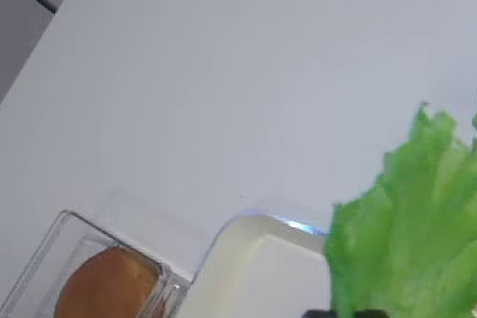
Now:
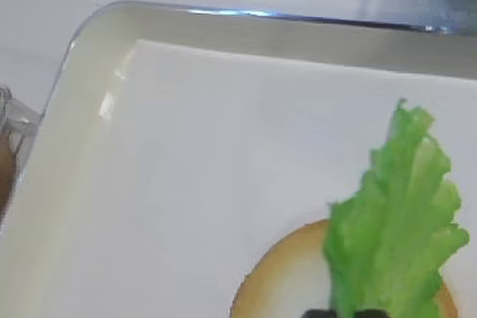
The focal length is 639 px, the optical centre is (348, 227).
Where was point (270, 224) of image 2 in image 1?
out of view
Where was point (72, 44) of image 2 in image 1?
[219, 236]
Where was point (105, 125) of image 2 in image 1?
[233, 293]
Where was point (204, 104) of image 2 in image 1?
[307, 293]
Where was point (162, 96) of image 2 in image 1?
[277, 280]
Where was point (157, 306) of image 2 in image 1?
out of view
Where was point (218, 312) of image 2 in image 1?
out of view
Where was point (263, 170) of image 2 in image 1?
out of view
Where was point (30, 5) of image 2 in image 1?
[192, 183]
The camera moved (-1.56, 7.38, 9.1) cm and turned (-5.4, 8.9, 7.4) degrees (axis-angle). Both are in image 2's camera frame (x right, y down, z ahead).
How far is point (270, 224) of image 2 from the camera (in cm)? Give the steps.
Match in image 1: out of view, so can't triangulate
Estimated depth ≈ 29.5 cm
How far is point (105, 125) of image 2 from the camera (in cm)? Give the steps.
Match in image 1: (233, 293)
Lens distortion: small
Corrected for the turn = (233, 293) rotated by (5.4, -8.9, -7.4) degrees = (134, 255)
Parallax in y = 255 - 125 = 130 px
Pixels from centre = 255 - 227 = 28 px
Depth = (focal length * move down - pixels from centre * move ahead) / parallax = (639 * 7.38 - 28 * 9.1) / 130 = (4715.82 - 254.8) / 130 = 4461.02 / 130 = 34.3 cm
